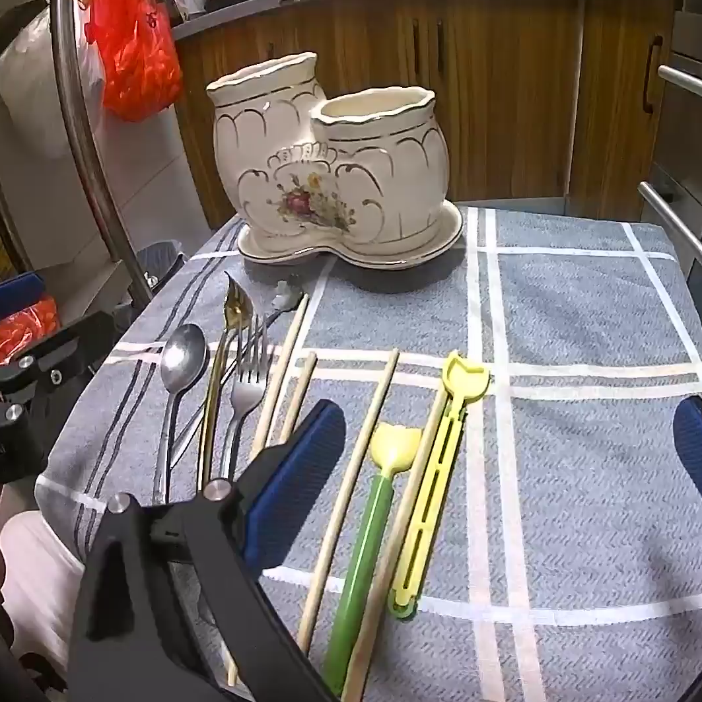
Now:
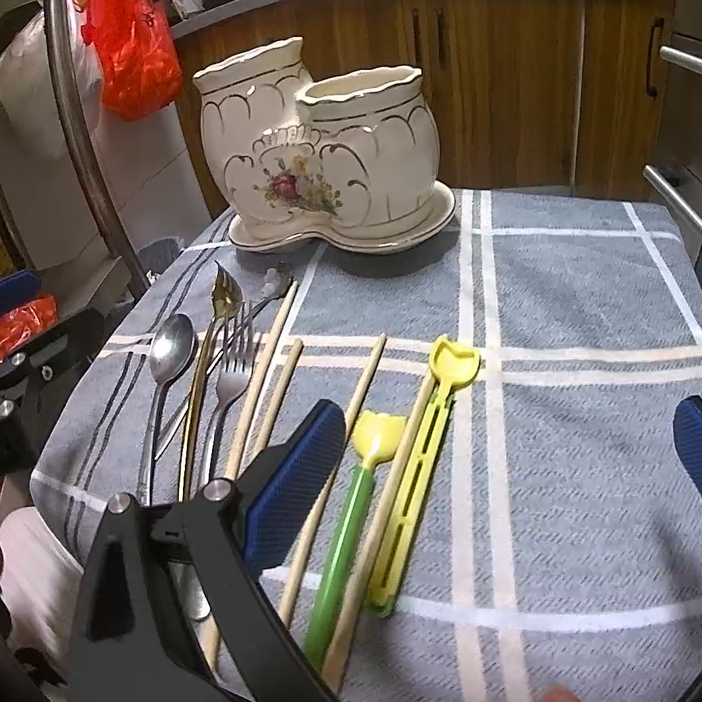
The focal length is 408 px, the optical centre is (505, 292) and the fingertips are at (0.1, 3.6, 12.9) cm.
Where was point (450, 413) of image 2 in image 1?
[463, 425]
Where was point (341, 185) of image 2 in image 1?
[355, 203]
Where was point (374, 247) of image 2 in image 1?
[385, 264]
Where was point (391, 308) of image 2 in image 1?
[403, 323]
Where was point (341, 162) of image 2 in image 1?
[356, 181]
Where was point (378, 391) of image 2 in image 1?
[393, 404]
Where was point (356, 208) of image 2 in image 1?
[369, 226]
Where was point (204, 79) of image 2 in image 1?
[219, 92]
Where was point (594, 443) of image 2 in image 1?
[597, 453]
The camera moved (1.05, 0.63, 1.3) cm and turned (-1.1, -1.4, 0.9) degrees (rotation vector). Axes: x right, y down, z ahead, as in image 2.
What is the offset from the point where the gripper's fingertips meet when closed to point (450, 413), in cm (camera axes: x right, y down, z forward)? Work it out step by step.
Same point in image 1: (463, 425)
Lens distortion: small
With the camera's turn undone = (463, 425) rotated by (1.1, 1.4, -0.9) degrees = (475, 417)
Parallax in x = 475 − 450 = 25 px
Pixels from centre = 475 − 505 = -30 px
Depth = (focal length × move right − pixels from centre × move ahead) ÷ parallax = (408 × 1.05 − (-30) × 1.3) ÷ 25 = (428.4 − (-39)) ÷ 25 = 467.4 ÷ 25 = 18.7 cm
Right of the camera ≈ -2.7 cm
Down from the camera ≈ 5.8 cm
Offset = (right, down, depth) − fingertips = (-2.7, 5.8, 18.7) − (0.1, 3.6, 12.9) = (-2.8, 2.2, 5.8) cm
Between the fingers? no
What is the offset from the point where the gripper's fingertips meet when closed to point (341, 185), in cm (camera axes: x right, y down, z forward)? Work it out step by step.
Same point in image 1: (355, 203)
Lens distortion: too large to triangulate
Estimated depth ≈ 22.0 cm
Right of the camera ≈ -9.7 cm
Down from the camera ≈ -6.3 cm
Offset = (right, down, depth) − fingertips = (-9.7, -6.3, 22.0) − (0.1, 3.6, 12.9) = (-9.8, -9.9, 9.1) cm
Between the fingers? no
